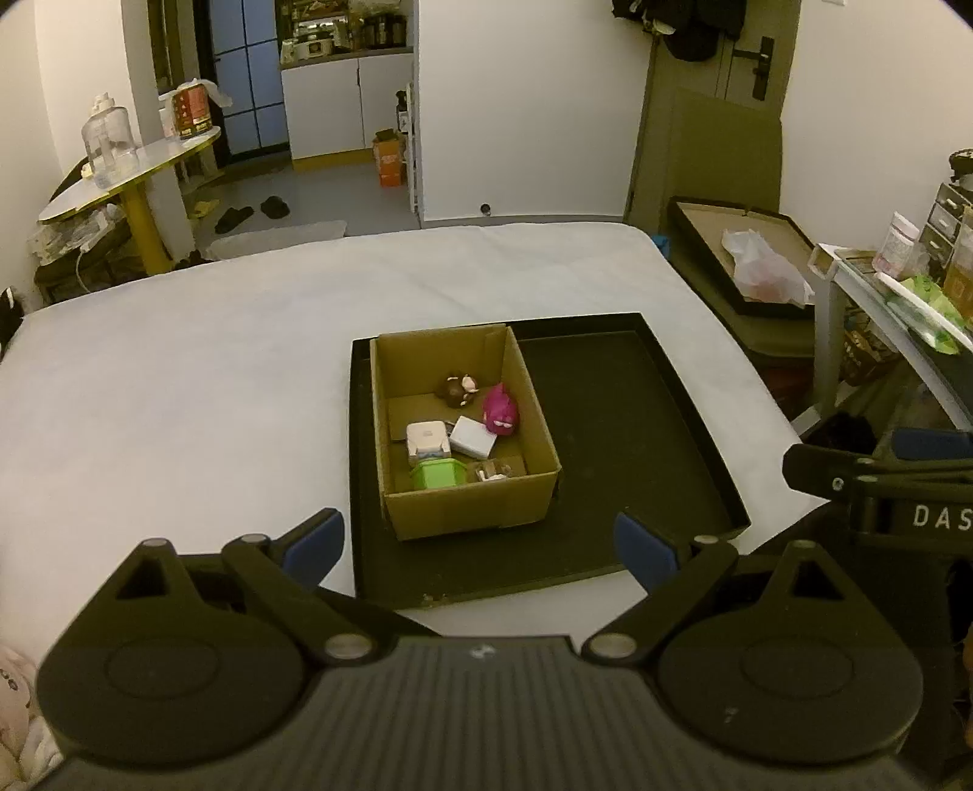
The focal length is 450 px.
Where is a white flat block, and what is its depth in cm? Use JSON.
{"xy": [473, 437], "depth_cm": 45.6}
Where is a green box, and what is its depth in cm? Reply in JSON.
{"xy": [439, 473], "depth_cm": 39.0}
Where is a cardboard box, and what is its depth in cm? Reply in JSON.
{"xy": [469, 508], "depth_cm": 36.3}
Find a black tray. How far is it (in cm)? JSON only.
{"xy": [615, 439], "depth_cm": 48.7}
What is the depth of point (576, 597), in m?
0.366
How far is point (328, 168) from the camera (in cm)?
228.6
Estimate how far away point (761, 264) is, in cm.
67.9
